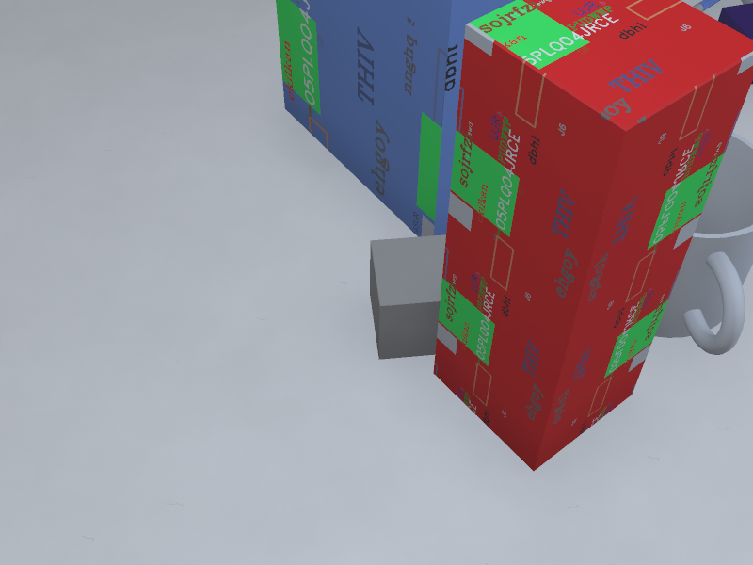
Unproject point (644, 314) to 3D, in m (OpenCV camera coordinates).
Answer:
(0.119, 0.014, 0.410)

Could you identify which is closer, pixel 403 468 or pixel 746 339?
pixel 403 468

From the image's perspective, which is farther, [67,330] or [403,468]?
[67,330]

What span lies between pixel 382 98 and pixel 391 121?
14mm

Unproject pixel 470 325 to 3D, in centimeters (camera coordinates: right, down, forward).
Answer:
(4.3, 2.0, 42.8)

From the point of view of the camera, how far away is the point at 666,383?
1.583ft

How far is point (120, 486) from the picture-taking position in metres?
0.441

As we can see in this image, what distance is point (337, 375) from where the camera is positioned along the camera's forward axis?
485 mm

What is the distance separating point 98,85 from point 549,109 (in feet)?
1.394

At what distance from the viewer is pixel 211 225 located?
55.6cm

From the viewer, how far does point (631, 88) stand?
0.986ft

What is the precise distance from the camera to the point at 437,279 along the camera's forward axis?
469mm

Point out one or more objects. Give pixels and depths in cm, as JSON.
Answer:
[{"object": "block", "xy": [406, 294], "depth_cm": 46.2}]

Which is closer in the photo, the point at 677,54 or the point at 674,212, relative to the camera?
the point at 677,54

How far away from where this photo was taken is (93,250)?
541 millimetres

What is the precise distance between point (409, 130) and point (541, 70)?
198 mm

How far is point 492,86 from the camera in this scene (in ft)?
1.081

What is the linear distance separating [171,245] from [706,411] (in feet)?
1.020
